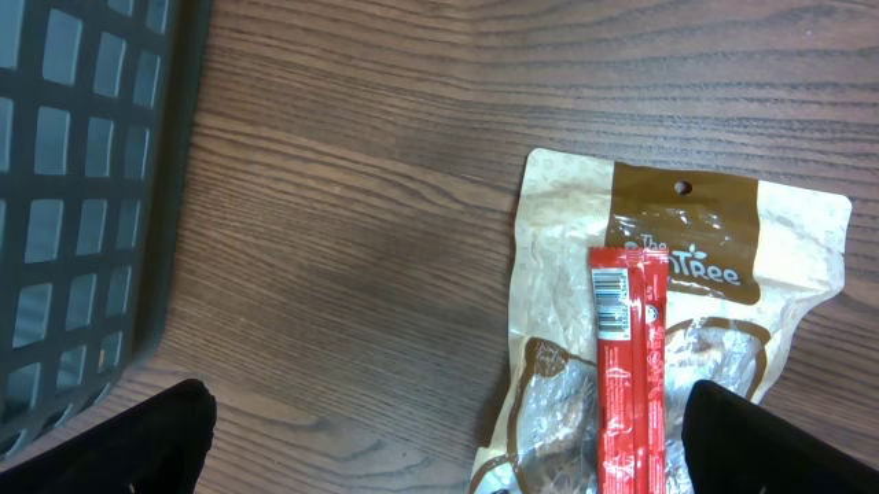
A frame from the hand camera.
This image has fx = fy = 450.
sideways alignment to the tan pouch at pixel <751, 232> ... 149 millimeters right
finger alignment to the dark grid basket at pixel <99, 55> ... 143 millimeters left and 63 millimeters up
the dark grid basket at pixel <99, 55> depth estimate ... 186 millimeters
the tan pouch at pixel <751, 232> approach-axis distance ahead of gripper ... 122 millimeters
